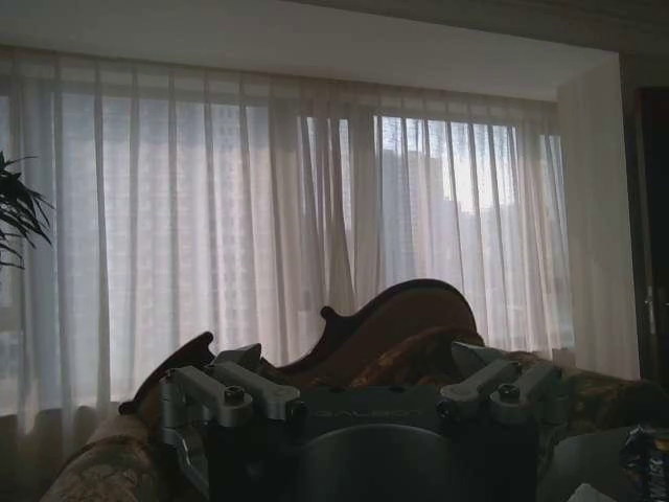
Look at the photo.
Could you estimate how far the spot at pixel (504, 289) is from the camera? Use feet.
10.0
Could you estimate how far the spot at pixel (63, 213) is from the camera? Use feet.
7.2
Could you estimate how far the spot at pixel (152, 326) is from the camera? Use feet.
7.6
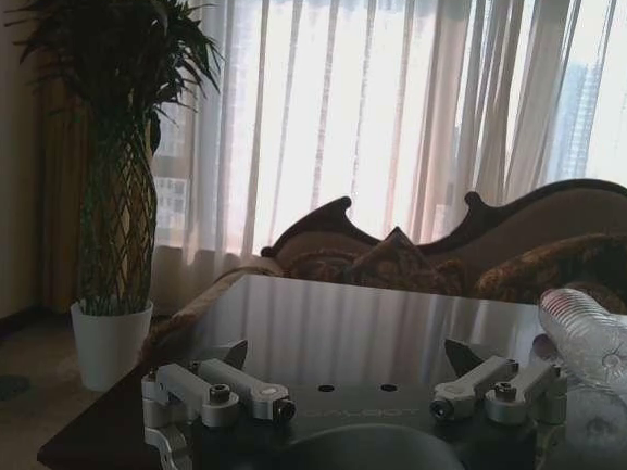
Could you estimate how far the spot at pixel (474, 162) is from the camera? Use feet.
8.1
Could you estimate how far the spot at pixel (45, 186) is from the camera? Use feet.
8.2
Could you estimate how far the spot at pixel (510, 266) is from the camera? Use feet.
5.5
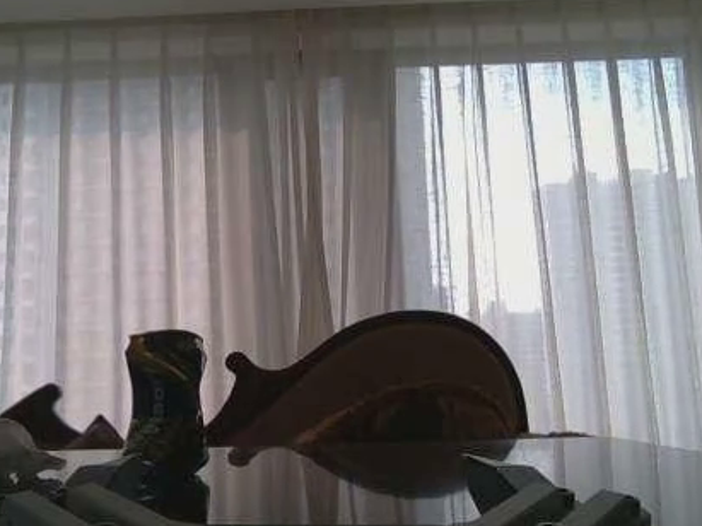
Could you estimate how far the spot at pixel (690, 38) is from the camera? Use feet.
9.8
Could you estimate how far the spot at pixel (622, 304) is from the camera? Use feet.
8.9
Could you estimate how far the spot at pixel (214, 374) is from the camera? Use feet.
8.0
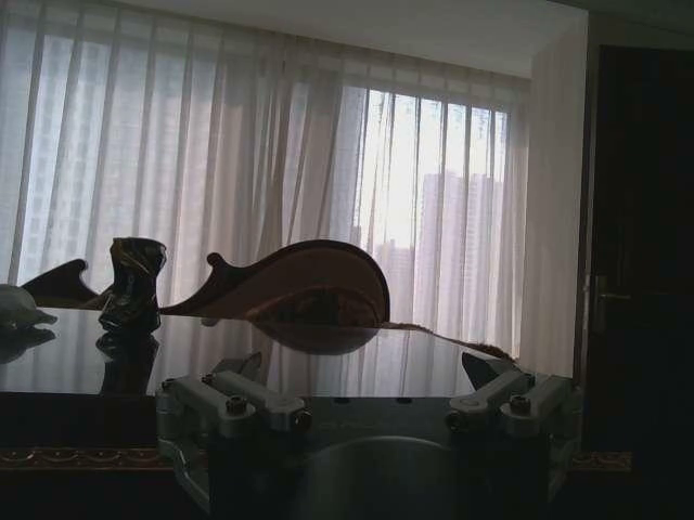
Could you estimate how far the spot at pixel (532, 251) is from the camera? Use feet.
7.4
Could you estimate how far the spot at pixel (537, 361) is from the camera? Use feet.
7.1
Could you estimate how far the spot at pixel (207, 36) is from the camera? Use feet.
8.3
